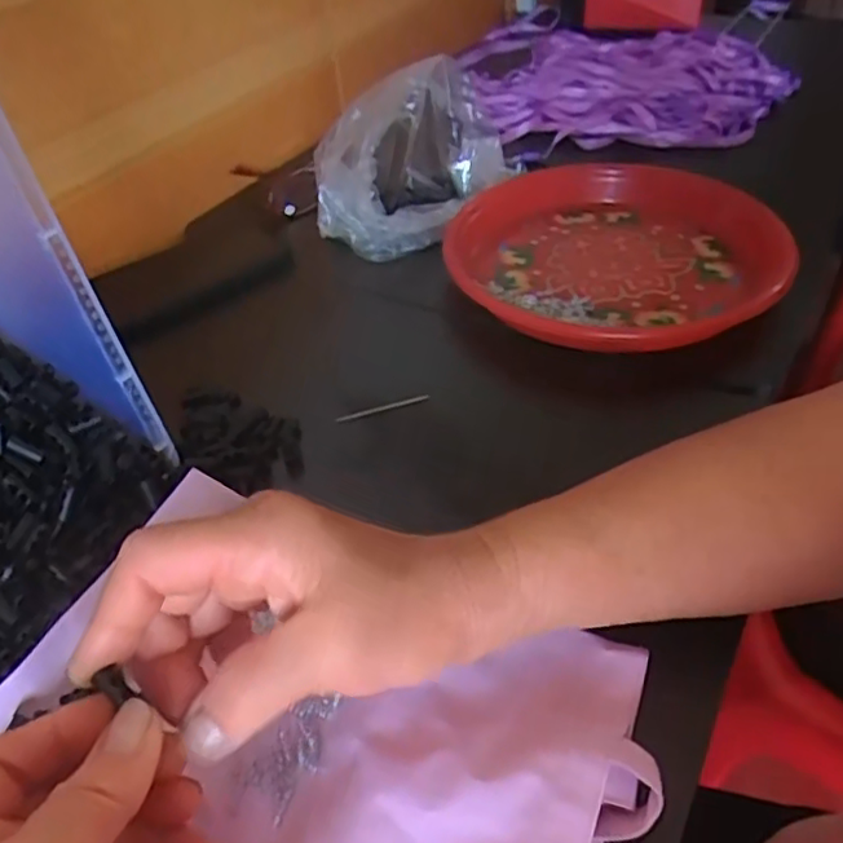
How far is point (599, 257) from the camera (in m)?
0.510
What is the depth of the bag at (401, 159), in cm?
56.7
